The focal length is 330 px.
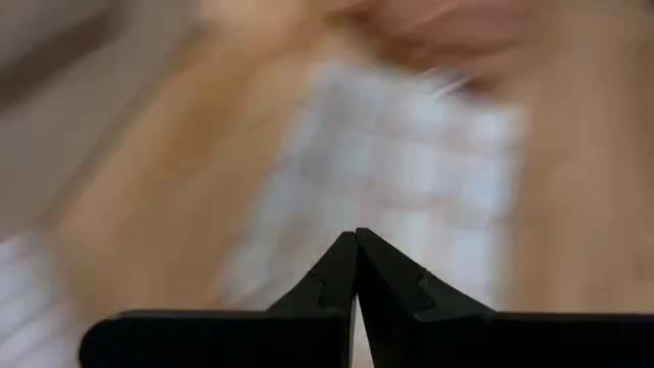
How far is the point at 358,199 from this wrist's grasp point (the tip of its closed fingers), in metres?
0.171

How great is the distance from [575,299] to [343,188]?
0.672 feet

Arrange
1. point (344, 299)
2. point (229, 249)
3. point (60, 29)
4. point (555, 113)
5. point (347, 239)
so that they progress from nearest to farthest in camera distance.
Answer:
point (344, 299) → point (347, 239) → point (60, 29) → point (229, 249) → point (555, 113)

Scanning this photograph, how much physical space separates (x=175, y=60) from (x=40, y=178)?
158 mm

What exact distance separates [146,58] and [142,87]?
0.026 meters

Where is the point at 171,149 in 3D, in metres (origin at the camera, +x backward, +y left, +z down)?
(-0.287, 0.138, -0.033)

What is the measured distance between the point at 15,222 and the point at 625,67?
576mm

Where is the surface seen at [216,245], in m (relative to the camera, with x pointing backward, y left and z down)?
(-0.258, 0.088, 0.046)

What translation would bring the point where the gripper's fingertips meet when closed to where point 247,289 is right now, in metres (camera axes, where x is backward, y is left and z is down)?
(-0.137, 0.071, 0.057)

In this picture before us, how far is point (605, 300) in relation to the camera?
0.262 metres

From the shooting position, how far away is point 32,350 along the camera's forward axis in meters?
0.222

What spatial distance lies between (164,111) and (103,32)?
0.086m

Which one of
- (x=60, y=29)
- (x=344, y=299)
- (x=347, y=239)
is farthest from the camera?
(x=60, y=29)

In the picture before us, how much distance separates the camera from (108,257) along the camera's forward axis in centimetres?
24.9

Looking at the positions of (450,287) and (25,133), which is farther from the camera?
(25,133)

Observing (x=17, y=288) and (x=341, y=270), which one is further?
(x=17, y=288)

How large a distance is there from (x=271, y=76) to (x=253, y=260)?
0.180 metres

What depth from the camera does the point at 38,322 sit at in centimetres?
22.9

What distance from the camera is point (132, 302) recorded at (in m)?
0.238

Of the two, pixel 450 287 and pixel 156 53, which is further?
pixel 156 53

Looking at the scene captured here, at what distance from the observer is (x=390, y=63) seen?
34.0 centimetres

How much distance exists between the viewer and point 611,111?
13.22 inches

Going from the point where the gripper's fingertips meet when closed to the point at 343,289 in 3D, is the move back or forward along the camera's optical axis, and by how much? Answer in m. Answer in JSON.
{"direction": "back", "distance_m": 0.044}

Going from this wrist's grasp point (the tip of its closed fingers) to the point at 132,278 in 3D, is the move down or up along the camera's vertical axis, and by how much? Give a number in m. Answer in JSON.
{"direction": "down", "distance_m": 0.049}

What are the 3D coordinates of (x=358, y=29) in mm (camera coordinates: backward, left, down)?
(-357, -31, -171)

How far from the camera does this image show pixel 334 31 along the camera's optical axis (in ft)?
1.160

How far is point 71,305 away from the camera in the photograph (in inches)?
9.22
